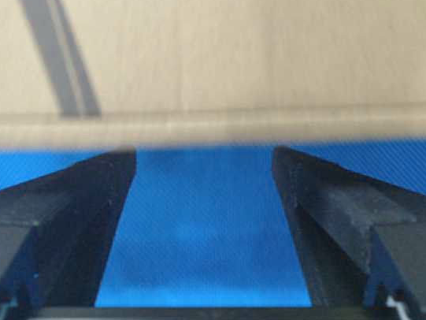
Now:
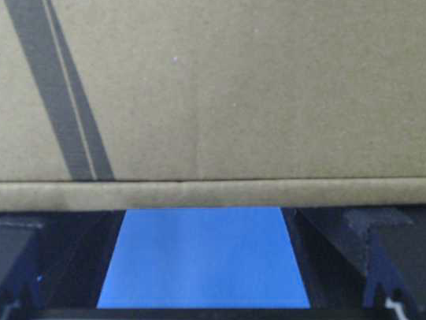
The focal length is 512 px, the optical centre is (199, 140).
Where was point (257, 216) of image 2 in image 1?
[296, 284]
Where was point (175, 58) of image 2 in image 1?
moved
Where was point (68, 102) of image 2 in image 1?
moved
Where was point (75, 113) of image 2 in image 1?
moved
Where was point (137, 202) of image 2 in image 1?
moved
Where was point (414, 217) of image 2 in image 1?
on the gripper
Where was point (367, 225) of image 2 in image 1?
on the gripper
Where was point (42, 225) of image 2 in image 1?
on the gripper
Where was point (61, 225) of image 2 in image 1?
on the gripper
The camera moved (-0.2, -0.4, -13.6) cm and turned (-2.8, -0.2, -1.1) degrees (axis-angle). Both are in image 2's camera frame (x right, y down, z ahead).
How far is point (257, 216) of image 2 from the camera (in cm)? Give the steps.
In image 1: (296, 284)
Lens distortion: small
Corrected for the turn = (296, 284) rotated by (2.8, 0.2, 1.1) degrees = (294, 259)
Disparity in y = 259 - 216 = 43 px
Pixels from centre = 259 - 140 = 119 px
Depth = (focal length × move down - pixels from centre × move ahead) / disparity = (512 × (-0.4) - 119 × (-13.6)) / 43 = (-204.8 - (-1618.4)) / 43 = 1413.6 / 43 = 32.9 cm
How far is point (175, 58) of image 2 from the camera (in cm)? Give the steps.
In image 1: it moved, so can't triangulate
Depth by eye ≈ 8.5 cm
